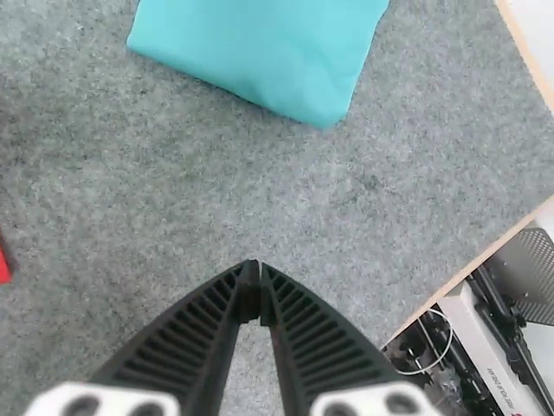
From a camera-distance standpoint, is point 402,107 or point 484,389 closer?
point 402,107

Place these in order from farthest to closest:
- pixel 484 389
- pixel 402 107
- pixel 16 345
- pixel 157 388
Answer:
pixel 484 389, pixel 402 107, pixel 16 345, pixel 157 388

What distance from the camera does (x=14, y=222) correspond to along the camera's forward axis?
22.8 cm

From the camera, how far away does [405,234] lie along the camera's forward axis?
12.03 inches

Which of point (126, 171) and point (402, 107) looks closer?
point (126, 171)

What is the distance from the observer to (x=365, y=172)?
29.9cm

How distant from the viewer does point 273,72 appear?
9.98 inches

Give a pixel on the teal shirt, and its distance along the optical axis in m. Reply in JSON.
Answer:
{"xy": [259, 52], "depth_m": 0.252}

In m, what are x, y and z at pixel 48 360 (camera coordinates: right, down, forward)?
(-0.138, 0.089, 0.228)

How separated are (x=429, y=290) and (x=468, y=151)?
12.1 cm

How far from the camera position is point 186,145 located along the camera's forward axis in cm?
26.0

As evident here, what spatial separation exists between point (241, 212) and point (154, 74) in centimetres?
10.8

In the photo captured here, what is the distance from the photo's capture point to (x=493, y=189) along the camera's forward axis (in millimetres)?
333

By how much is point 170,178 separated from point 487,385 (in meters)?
1.155

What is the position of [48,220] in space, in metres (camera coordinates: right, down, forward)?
(-0.141, 0.007, 0.233)

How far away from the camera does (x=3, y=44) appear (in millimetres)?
230

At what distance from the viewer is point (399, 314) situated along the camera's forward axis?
29.9cm

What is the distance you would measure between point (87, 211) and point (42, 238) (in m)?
0.029
